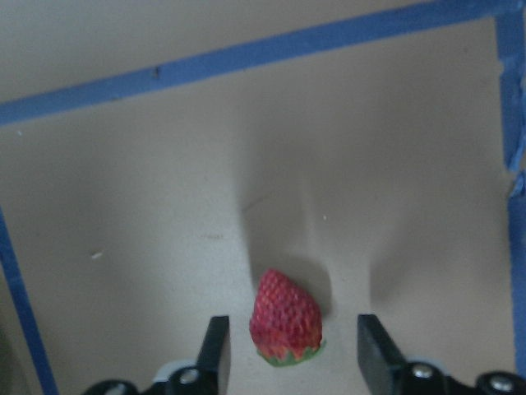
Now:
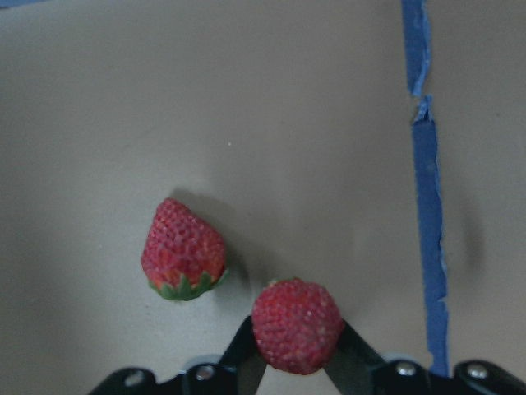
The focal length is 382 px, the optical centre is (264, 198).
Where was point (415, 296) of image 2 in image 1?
[506, 359]
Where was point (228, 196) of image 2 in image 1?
[322, 265]
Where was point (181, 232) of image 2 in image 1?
[286, 310]
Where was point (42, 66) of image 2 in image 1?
[149, 151]
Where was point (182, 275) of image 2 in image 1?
[287, 350]
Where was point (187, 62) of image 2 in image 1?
[283, 145]
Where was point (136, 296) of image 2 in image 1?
[238, 352]
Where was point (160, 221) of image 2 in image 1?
[266, 295]
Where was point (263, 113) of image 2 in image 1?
[356, 190]
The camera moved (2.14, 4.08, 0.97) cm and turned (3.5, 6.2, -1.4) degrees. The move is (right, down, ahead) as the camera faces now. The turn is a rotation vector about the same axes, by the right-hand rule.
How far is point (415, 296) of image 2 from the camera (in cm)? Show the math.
In image 1: (506, 359)
Lens distortion: small
Corrected for the turn = (506, 359) rotated by (-3.5, -6.2, 1.4) degrees = (453, 382)
Parallax in y = 382 − 296 = 86 px
Pixels from centre = 382 − 198 = 184 px
Depth = (focal length × move down − pixels from centre × move ahead) / parallax = (382 × 4.08 − 184 × 0.97) / 86 = (1558.56 − 178.48) / 86 = 1380.08 / 86 = 16.0 cm
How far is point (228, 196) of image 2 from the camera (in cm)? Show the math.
In image 1: (322, 265)
Lens distortion: small
Corrected for the turn = (322, 265) rotated by (-3.5, -6.2, 1.4) degrees = (279, 289)
Parallax in y = 289 − 196 = 93 px
Pixels from centre = 289 − 198 = 91 px
Depth = (focal length × move down − pixels from centre × move ahead) / parallax = (382 × 4.08 − 91 × 0.97) / 93 = (1558.56 − 88.27) / 93 = 1470.29 / 93 = 15.8 cm
